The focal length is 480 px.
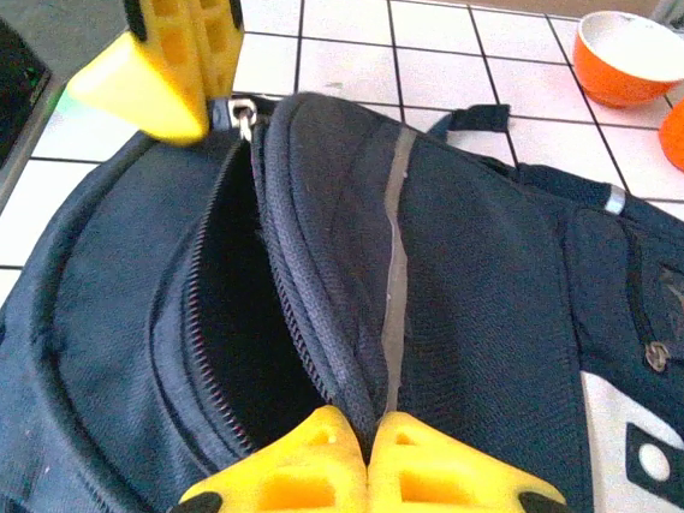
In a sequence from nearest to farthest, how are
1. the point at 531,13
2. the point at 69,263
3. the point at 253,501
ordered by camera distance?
1. the point at 253,501
2. the point at 69,263
3. the point at 531,13

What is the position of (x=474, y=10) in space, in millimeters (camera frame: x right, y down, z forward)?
(161, -299, 575)

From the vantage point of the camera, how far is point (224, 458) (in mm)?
97

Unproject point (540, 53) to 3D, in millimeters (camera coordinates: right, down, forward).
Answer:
(226, -231, 535)

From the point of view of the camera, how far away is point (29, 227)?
33.3 cm

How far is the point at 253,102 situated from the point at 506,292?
132 millimetres

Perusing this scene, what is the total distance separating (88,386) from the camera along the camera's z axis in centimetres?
11.3

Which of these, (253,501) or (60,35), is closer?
(253,501)

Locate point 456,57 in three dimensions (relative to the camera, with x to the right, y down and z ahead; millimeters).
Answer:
(123, -214, 510)

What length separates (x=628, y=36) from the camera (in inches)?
19.46

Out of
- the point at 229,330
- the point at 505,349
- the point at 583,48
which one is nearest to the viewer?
the point at 229,330

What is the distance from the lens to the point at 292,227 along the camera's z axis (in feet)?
0.329

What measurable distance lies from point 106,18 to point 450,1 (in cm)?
54.9

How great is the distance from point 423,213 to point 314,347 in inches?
5.80

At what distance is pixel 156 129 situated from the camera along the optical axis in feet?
0.525

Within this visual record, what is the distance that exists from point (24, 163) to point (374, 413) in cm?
38.7

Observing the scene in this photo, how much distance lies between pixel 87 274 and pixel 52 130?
324 millimetres

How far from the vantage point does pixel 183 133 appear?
160mm

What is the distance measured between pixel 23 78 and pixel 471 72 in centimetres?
41.1

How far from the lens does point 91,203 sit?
0.475 ft

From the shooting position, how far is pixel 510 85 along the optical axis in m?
0.492

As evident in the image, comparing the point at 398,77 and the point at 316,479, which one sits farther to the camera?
the point at 398,77
